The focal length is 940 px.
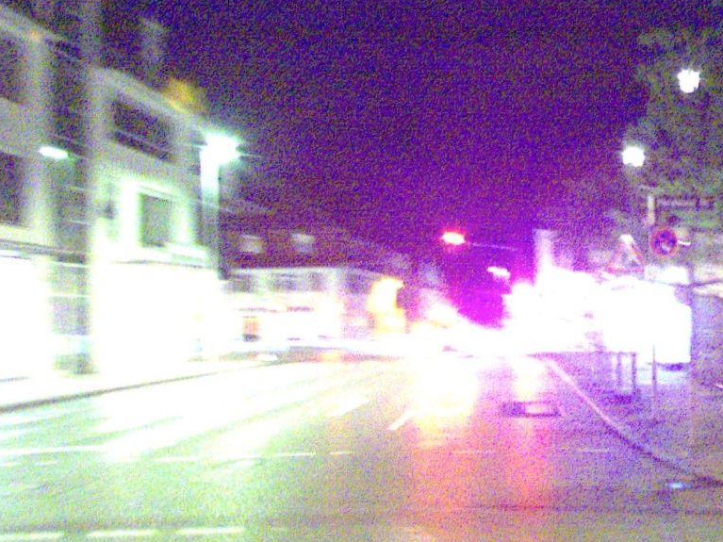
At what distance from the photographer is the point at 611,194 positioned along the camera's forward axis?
44.2 metres

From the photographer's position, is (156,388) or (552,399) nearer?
(552,399)

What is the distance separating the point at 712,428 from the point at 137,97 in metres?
30.3

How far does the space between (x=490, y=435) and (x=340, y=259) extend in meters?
59.9

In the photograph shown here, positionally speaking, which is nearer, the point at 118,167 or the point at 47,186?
the point at 47,186

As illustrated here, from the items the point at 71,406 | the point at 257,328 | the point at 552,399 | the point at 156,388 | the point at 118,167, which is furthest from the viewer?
the point at 257,328

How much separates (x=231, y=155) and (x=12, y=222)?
1918cm

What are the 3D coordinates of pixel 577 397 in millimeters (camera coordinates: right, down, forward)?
(4197, 2379, 17799)

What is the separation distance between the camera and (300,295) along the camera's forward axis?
72289mm

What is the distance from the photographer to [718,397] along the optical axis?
15004 millimetres

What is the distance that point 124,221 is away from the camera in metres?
36.3

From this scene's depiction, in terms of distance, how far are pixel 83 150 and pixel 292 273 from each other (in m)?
39.2

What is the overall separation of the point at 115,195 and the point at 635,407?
83.8 ft

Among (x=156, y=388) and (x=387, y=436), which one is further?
(x=156, y=388)

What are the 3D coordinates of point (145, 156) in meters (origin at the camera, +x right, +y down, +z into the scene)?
(-8.07, -4.24, 38.18)

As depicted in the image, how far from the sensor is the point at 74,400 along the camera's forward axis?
2347 cm

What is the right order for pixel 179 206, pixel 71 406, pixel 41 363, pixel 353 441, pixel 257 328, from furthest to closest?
pixel 257 328 → pixel 179 206 → pixel 41 363 → pixel 71 406 → pixel 353 441

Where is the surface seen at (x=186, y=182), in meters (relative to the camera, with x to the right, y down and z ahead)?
(-7.27, -3.63, 42.10)

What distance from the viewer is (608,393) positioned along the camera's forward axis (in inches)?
670

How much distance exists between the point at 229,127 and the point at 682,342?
26.0m

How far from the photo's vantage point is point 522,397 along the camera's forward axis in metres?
18.4

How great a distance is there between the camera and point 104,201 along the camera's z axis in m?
34.5

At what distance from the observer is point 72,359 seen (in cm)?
3253
